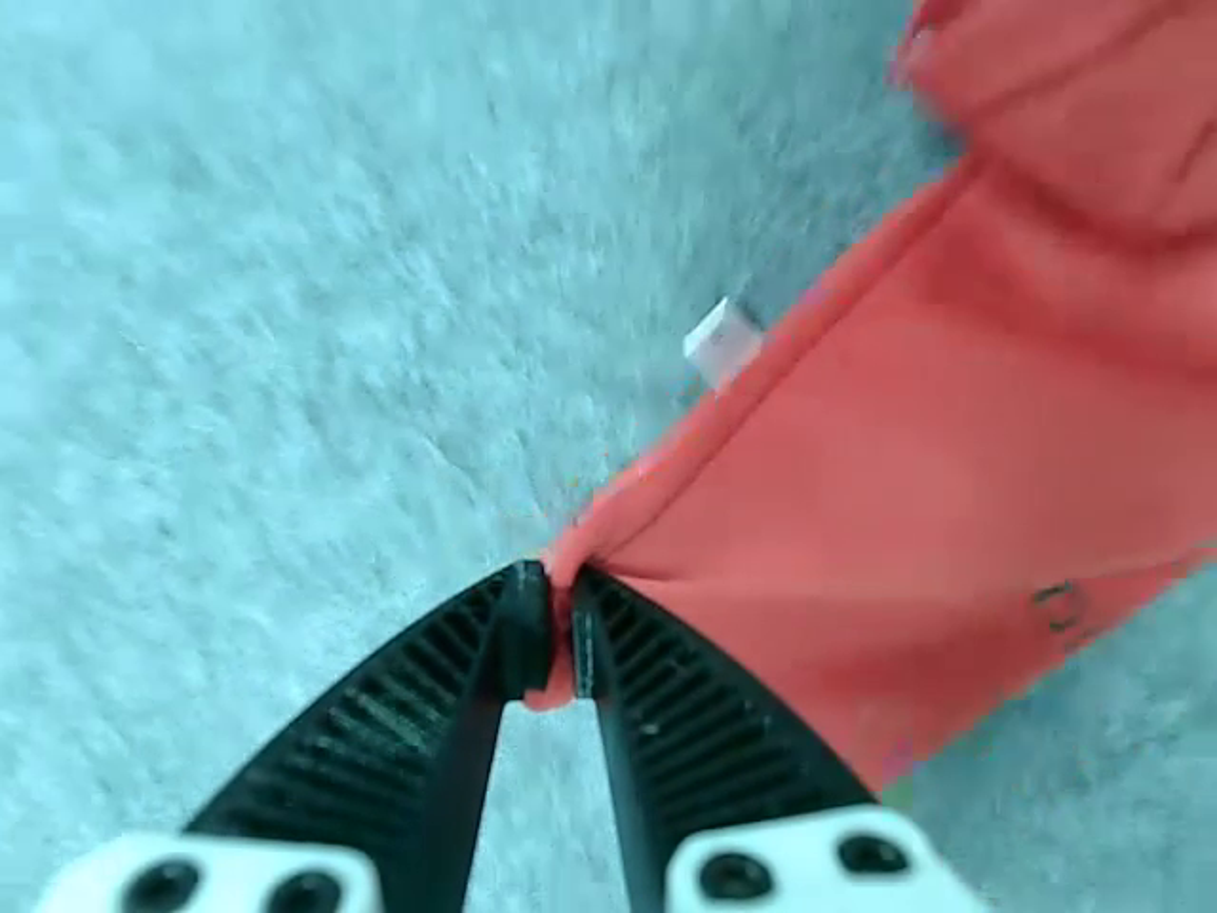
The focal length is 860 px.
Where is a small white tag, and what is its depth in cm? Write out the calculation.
Pixel: (723, 341)
Endpoints: (698, 367), (747, 317)
Span in the image = √((747 - 698)² + (367 - 317)²) = 70 px
Real span ≈ 1.6 cm
Depth = focal length · real span / span in the image = 860 · 1.6 / 70 = 19.7 cm
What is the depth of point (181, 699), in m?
0.236
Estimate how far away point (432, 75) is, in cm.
19.2
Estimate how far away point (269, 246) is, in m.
0.204
